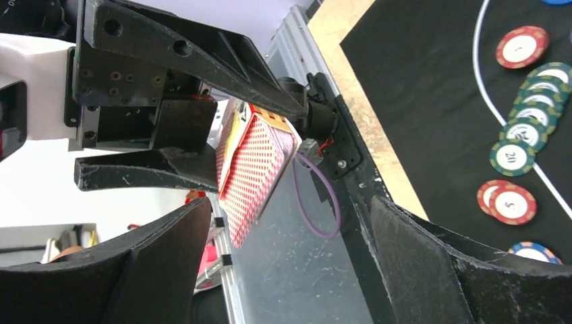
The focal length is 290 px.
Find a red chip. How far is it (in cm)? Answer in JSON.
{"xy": [521, 48], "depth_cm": 29.6}
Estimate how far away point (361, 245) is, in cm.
45.3
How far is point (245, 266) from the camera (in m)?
0.723
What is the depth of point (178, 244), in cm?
10.6
